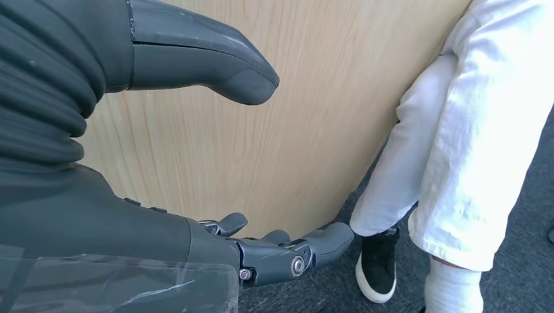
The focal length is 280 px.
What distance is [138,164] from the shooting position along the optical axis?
11.21 inches

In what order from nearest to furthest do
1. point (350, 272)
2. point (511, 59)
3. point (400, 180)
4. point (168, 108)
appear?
point (168, 108) < point (511, 59) < point (400, 180) < point (350, 272)

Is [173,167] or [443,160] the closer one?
[173,167]

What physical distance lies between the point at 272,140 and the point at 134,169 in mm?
187

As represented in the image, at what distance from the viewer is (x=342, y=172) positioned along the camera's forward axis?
2.263 feet

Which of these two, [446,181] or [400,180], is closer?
[446,181]

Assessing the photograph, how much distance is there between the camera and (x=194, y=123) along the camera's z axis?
0.965 ft

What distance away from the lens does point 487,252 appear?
0.425 m

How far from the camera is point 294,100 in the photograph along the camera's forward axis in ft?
1.225

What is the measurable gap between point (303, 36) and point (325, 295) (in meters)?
0.744

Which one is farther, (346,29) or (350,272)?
(350,272)

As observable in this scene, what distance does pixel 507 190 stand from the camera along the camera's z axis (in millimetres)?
411

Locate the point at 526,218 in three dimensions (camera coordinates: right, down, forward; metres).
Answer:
(1.002, 0.232, 1.112)

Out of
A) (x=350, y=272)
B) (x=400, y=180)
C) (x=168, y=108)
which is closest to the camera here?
(x=168, y=108)

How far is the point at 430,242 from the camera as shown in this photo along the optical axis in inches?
17.74

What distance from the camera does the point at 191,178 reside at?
353 mm

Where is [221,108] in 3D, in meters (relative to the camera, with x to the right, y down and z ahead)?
(-0.059, -0.056, 0.303)

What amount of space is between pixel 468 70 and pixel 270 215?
1.438 ft

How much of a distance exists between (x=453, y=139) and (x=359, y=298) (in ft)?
1.950

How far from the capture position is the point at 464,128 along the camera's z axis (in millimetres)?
419

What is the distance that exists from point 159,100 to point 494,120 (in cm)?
44.5

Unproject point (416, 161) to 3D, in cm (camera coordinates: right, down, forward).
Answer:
(28.9, 0.3, 57.6)

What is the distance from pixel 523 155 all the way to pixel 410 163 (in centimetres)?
19.7
